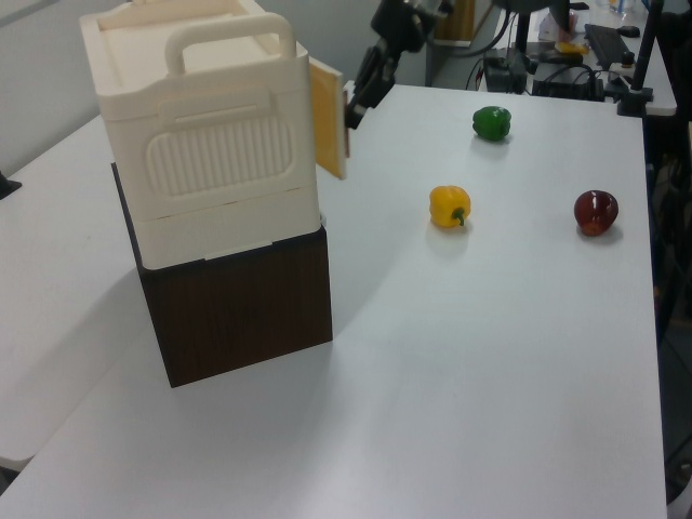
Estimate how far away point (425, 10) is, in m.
0.82
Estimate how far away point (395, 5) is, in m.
0.82
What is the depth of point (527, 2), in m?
0.71
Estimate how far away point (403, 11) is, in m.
0.81
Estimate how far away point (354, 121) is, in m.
0.90
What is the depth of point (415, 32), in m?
0.83
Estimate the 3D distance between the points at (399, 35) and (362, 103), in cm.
10.3
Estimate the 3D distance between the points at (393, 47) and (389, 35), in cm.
1.5
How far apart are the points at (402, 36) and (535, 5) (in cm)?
17.3
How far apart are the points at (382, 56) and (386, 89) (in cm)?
4.2
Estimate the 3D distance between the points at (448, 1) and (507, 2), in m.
0.11
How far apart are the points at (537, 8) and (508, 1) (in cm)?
3.3
